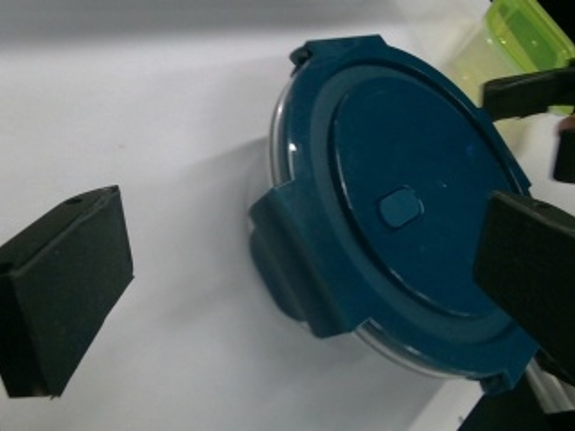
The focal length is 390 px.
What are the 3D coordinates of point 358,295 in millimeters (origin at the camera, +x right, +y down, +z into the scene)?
(22, 25, 124)

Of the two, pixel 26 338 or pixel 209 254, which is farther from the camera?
pixel 209 254

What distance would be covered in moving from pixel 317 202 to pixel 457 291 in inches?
2.52

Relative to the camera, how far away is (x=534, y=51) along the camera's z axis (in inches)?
14.67

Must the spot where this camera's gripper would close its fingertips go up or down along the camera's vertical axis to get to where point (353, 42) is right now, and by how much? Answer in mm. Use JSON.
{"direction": "up", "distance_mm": 73}

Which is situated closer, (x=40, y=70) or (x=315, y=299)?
(x=315, y=299)

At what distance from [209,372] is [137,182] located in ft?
0.287

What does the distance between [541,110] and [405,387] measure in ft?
0.589

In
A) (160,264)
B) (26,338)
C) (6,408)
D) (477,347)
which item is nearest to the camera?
(26,338)

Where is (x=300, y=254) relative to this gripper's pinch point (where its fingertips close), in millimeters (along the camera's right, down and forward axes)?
(2, 17, 16)

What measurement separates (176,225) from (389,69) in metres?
0.121

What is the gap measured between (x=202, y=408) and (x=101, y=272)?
0.096 meters

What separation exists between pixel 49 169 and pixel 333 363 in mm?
152

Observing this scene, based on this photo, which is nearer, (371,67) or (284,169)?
(284,169)

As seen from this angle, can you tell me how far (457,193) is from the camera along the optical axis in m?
0.168

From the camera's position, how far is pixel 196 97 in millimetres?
207

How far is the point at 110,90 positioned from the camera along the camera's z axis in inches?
7.16

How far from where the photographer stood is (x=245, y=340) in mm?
170

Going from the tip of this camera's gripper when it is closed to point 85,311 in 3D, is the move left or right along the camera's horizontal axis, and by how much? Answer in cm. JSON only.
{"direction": "left", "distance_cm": 4.0}

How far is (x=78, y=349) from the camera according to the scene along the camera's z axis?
0.232ft

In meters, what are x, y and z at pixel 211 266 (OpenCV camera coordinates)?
(-0.034, 0.023, 0.175)

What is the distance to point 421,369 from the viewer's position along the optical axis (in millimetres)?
133

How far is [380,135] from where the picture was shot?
0.156 metres

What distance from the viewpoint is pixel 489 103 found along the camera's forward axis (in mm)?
236

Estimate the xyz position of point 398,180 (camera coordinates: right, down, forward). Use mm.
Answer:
(42, -13, 151)

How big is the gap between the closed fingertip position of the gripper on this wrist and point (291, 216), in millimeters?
17

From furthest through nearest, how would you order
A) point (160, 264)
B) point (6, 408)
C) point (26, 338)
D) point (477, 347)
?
point (160, 264)
point (477, 347)
point (6, 408)
point (26, 338)
